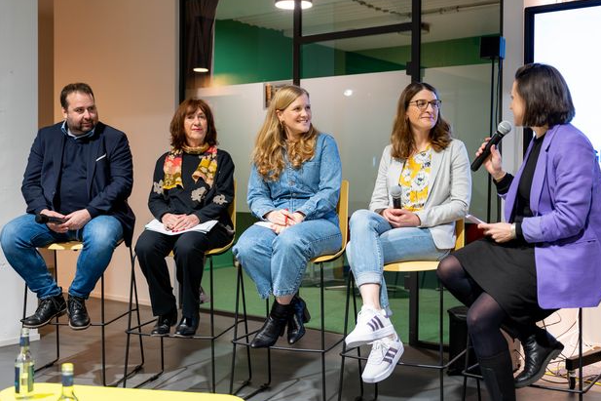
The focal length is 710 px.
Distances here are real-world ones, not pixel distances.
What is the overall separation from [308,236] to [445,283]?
650mm

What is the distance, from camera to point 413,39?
453 cm

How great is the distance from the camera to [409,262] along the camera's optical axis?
10.4 feet

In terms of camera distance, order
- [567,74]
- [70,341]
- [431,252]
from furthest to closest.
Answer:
[70,341], [567,74], [431,252]

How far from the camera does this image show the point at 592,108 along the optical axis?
12.2 feet

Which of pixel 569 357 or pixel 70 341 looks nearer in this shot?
pixel 569 357

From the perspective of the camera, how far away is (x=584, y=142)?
271 cm

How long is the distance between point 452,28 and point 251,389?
2466mm

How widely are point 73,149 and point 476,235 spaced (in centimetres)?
241

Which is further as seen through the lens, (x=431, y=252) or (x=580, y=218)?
(x=431, y=252)

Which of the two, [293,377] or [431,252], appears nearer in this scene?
[431,252]

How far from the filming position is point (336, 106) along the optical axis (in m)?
4.93

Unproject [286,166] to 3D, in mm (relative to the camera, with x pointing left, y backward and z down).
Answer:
(69, -3588, -172)

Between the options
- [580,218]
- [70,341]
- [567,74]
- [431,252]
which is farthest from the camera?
[70,341]

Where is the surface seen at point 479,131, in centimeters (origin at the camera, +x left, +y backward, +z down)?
(-108, -429, -42)

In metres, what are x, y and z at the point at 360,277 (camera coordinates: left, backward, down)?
(-0.26, -3.03, 0.33)

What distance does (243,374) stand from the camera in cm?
400

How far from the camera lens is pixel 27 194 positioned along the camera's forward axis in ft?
12.9

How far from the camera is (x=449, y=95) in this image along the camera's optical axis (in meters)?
4.39

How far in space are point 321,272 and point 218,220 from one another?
2.27ft

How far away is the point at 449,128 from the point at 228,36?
2655 mm

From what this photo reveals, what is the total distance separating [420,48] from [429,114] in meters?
1.29

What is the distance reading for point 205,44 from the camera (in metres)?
5.75
